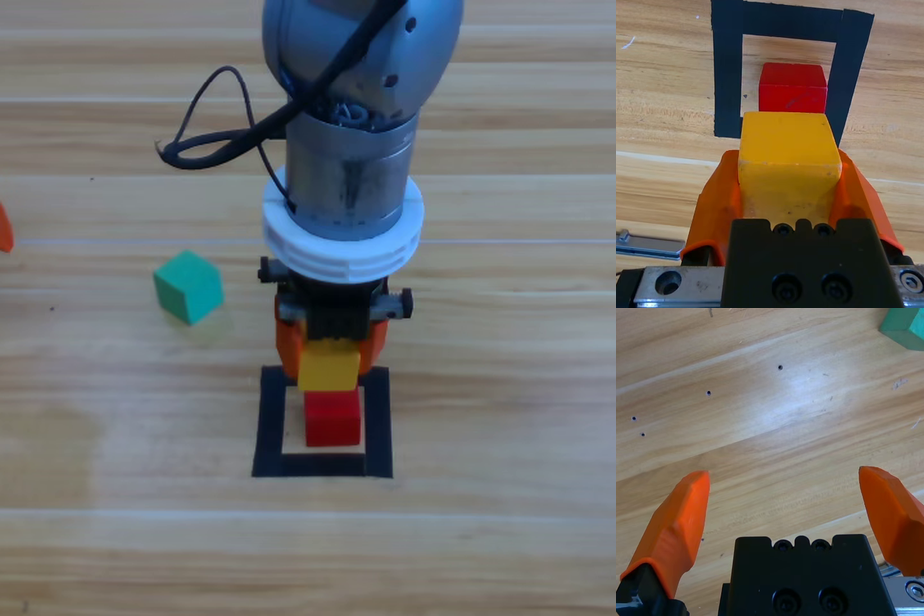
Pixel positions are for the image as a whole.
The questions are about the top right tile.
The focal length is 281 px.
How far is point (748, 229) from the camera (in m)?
0.082
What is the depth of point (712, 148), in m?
0.236
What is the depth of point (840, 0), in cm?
17.0
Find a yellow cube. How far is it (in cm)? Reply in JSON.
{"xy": [789, 156], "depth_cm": 12.1}
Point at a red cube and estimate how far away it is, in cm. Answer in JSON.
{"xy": [792, 86], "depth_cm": 16.0}
